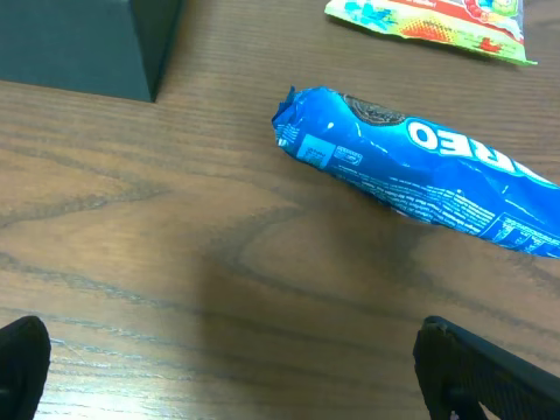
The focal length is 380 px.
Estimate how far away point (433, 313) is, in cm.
20.2
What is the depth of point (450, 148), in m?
0.194
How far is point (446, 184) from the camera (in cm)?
19.1
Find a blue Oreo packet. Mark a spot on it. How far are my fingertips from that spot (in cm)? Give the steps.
Where the fingertips would meet: at (229, 347), depth ≈ 9.5 cm
Blue Oreo packet: at (439, 175), depth ≈ 19.1 cm
Ahead = object depth - fingertip depth = 19.1 - 9.5 = 9.6 cm
Right of the fingertips ≈ 10.6 cm
Down from the fingertips ≈ -5.1 cm
Straight-line distance = √(ahead² + right² + down²) = √(9.6² + 10.6² + (-5.1)²) = 15.2 cm
